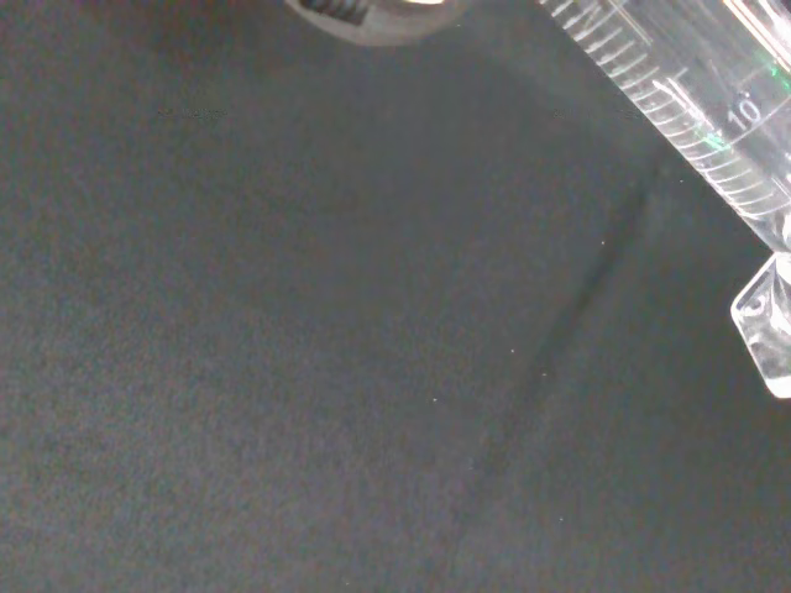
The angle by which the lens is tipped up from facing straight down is 16°.
